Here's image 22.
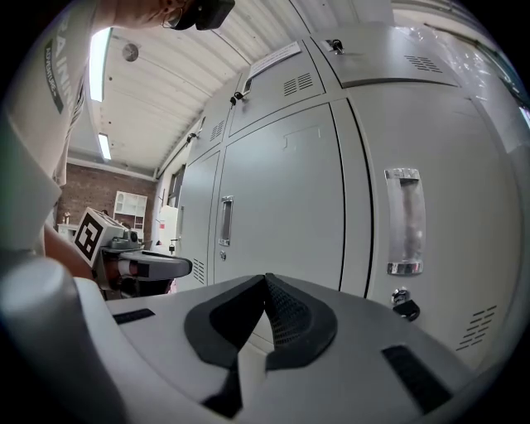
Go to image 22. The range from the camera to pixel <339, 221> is 13.2 cm.
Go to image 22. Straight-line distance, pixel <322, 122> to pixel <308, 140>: 3.6 cm.
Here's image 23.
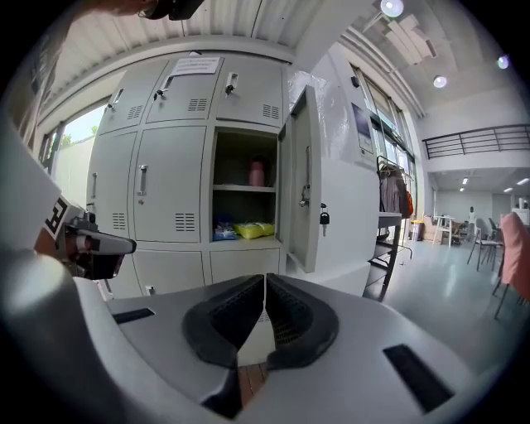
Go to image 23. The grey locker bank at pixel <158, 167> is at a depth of 35.6 cm.
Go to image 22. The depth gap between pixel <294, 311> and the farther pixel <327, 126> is 8.5 cm.
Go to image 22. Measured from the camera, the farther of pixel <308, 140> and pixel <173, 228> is pixel <173, 228>.
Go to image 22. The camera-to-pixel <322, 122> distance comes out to 15.4 cm.
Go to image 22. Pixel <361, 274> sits 10.7 cm from the camera.
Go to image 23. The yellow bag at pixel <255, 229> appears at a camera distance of 50.7 cm.
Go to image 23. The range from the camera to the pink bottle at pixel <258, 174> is 57.4 cm.
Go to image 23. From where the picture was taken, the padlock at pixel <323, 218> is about 24.5 cm away.
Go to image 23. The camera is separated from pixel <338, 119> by 101.7 cm.
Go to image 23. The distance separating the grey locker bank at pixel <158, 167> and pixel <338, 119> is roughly 157.3 cm.
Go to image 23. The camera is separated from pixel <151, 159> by 34.6 cm.
